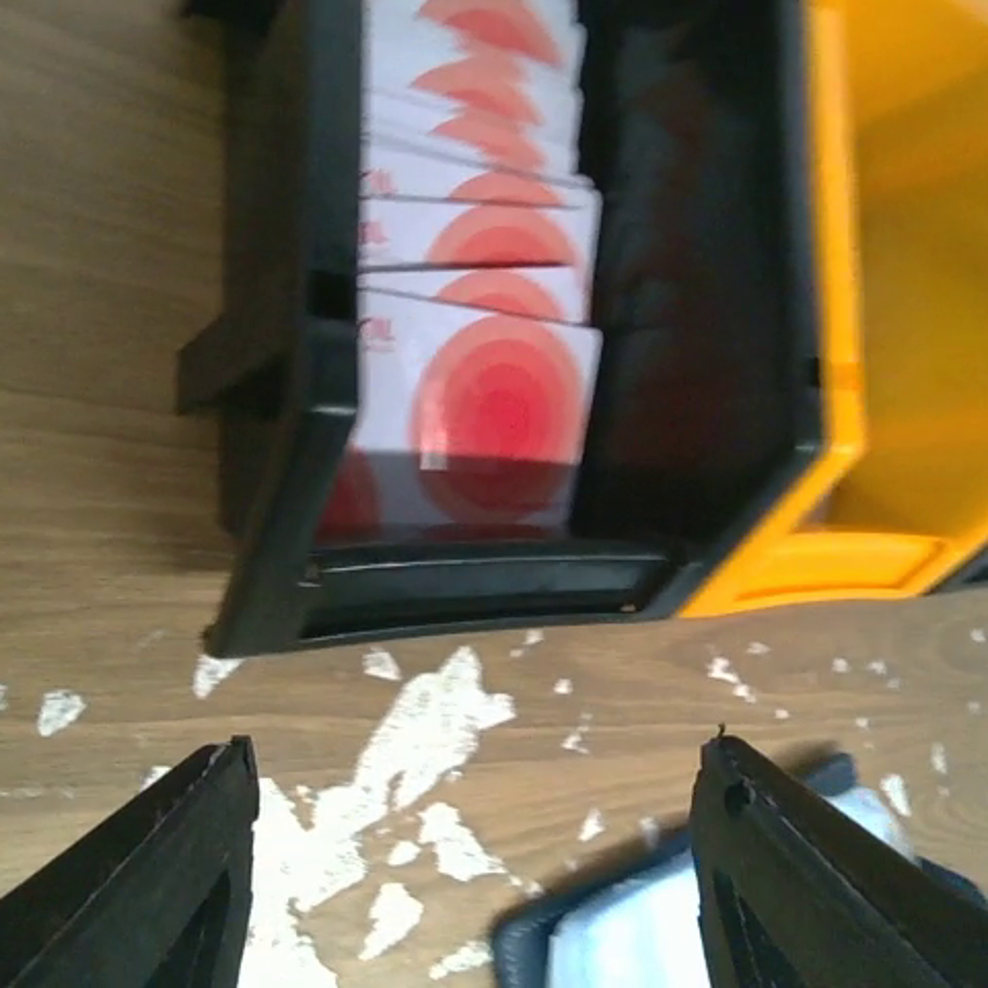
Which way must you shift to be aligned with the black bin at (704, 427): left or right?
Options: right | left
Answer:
right
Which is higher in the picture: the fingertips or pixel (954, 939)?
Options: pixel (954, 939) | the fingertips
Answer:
the fingertips
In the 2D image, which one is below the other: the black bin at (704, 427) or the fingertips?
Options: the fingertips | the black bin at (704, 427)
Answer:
the fingertips
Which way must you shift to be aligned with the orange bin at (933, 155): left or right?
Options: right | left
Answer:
right
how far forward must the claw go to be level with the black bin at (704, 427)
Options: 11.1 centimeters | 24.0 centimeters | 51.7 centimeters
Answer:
11.1 centimeters
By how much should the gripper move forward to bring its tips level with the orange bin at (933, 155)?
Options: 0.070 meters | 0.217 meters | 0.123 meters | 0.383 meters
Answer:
0.217 meters
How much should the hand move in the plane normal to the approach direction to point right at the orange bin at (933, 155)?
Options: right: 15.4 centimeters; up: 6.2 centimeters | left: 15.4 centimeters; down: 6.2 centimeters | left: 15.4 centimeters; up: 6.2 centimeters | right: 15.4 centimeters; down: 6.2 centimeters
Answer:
right: 15.4 centimeters; up: 6.2 centimeters
